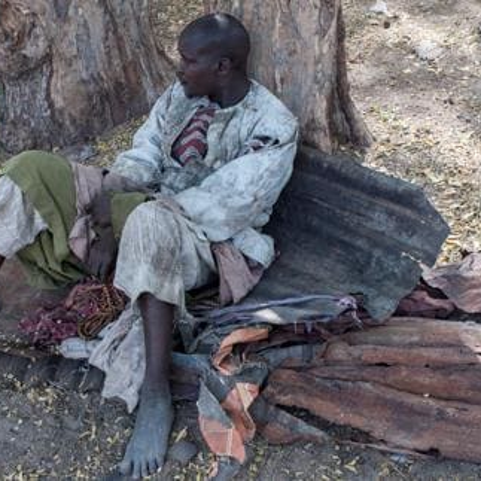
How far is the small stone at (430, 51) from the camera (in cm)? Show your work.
Edge pixels: (414, 49), (443, 49)
True size ≈ 16.9 cm
Size in the image = 443 − 414 = 29 px
Focal length ≈ 840 px
Depth = focal length × true size ÷ size in the image = 840 × 16.9 ÷ 29 = 489.5 cm
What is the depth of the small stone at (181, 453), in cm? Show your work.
Edge pixels: (168, 451), (198, 451)
True size ≈ 9.9 cm
Size in the image = 198 − 168 = 30 px
Depth = focal length × true size ÷ size in the image = 840 × 9.9 ÷ 30 = 277.2 cm
